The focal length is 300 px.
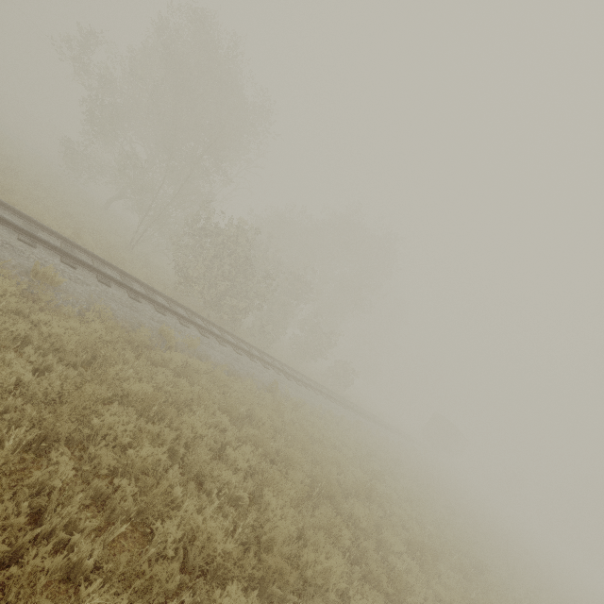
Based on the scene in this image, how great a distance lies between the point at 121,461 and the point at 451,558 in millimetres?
11234

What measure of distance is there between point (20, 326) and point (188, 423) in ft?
10.9

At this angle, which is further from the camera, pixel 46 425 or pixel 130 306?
pixel 130 306

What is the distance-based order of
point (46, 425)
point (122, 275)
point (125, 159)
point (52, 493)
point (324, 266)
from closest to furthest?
point (52, 493), point (46, 425), point (122, 275), point (125, 159), point (324, 266)

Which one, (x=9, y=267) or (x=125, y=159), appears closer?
(x=9, y=267)

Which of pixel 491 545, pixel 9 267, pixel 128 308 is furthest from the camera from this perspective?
pixel 491 545

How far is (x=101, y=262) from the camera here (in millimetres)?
10477

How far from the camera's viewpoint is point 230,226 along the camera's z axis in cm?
1717

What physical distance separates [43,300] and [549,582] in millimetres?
30349

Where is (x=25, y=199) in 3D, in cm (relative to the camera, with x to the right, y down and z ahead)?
(-1160, -429, 1265)

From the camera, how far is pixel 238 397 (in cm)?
975

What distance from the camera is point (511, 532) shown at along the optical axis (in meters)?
26.1

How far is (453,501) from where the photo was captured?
69.0 feet

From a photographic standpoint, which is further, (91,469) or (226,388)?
(226,388)

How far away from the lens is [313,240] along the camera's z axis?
105 feet

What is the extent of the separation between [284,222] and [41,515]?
29616 millimetres

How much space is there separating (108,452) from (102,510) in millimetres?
677

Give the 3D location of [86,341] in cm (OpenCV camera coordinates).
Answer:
(-432, 78, 605)

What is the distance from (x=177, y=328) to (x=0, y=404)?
6557 mm

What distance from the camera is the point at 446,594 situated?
7.52 m
